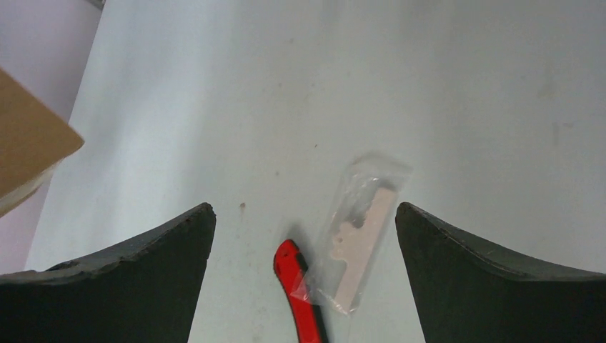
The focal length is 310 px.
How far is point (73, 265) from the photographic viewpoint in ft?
0.26

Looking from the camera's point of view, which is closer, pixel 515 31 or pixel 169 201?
pixel 515 31

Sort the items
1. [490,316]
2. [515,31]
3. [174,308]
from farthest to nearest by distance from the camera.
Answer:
[515,31] → [174,308] → [490,316]

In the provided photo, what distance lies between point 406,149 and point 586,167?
0.549 ft

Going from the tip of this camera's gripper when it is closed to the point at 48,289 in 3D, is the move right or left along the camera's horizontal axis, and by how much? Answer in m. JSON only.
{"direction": "left", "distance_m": 0.046}

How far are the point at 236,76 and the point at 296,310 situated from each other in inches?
14.11

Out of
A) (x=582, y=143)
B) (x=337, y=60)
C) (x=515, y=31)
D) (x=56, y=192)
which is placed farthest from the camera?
(x=56, y=192)

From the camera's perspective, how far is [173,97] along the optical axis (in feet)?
1.79

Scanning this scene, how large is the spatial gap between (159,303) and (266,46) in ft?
1.50

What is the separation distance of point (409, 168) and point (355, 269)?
5.24 inches

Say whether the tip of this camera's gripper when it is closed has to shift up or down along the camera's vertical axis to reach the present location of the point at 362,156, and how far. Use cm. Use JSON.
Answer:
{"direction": "up", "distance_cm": 3.7}

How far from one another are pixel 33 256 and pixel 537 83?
88.6 centimetres

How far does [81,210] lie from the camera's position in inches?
22.98

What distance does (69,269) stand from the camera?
74mm

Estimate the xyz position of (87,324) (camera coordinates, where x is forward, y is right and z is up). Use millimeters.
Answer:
(65, -47, -33)

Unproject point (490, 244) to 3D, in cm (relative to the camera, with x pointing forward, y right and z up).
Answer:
(9.3, 5.6, -2.2)

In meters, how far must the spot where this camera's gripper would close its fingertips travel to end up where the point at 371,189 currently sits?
0.23

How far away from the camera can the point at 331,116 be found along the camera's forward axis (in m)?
0.41

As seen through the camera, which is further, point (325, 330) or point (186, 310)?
point (325, 330)

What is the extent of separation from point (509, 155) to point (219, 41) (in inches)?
18.45

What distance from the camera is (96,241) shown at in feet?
1.79

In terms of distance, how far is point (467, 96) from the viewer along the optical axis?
1.141 ft

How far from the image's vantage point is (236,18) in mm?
526

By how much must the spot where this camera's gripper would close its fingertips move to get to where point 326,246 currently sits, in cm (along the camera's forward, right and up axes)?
(22.5, 2.7, -7.3)

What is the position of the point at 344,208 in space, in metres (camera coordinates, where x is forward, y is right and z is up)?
(0.377, 0.047, -0.044)

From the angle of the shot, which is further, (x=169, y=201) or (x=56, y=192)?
(x=56, y=192)

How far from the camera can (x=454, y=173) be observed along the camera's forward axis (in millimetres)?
335
